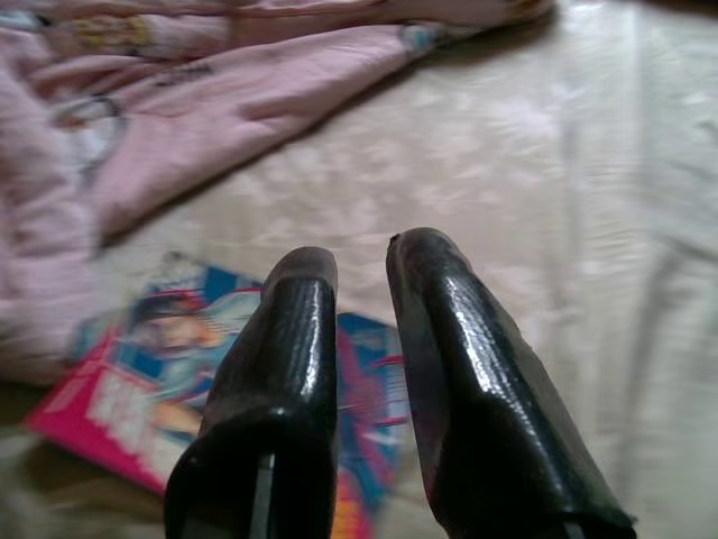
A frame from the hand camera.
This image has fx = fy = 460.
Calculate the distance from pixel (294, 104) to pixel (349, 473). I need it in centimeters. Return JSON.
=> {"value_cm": 36.7}
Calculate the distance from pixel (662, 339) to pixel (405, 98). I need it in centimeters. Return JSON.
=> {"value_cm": 37.3}
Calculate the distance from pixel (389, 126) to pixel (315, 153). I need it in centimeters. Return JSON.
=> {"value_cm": 9.6}
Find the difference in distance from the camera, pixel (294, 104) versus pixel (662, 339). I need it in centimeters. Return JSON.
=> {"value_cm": 14.8}
